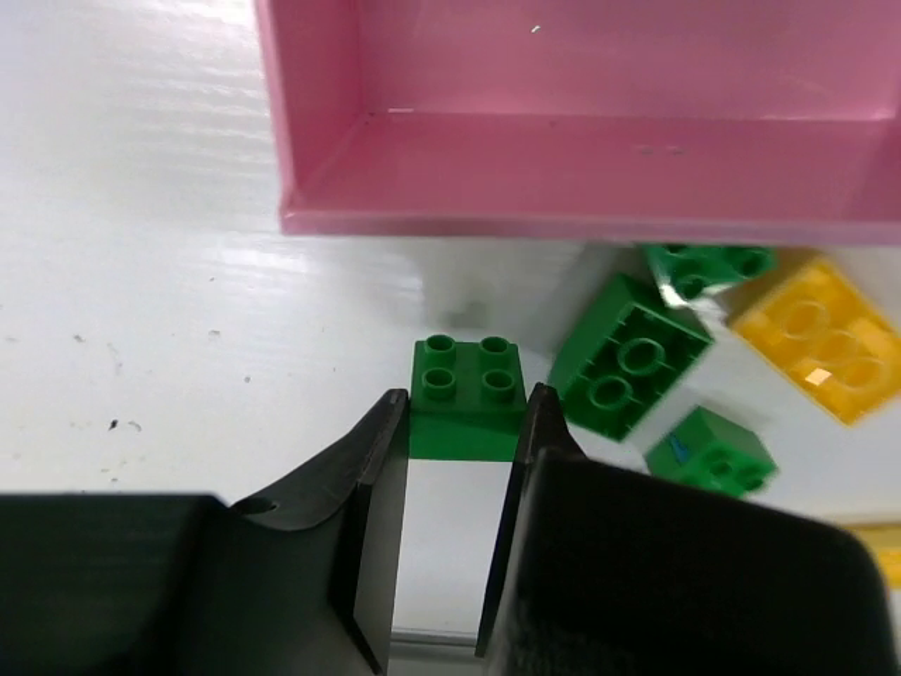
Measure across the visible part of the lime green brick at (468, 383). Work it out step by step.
Actual size ≈ 3.5 cm
Endpoints: (467, 459), (470, 342)
Apparent size = √((470 − 467)² + (459 − 342)²) = 117 px
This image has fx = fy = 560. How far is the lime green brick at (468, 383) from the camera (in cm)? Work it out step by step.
Distance = focal length × actual size ÷ apparent size = 560 × 3.5 ÷ 117 = 16.8 cm
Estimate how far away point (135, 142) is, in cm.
15.7
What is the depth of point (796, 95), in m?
0.144
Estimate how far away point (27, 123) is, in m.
0.155
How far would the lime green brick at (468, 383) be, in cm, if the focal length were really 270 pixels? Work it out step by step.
Distance = focal length × actual size ÷ apparent size = 270 × 3.5 ÷ 117 = 8.1 cm
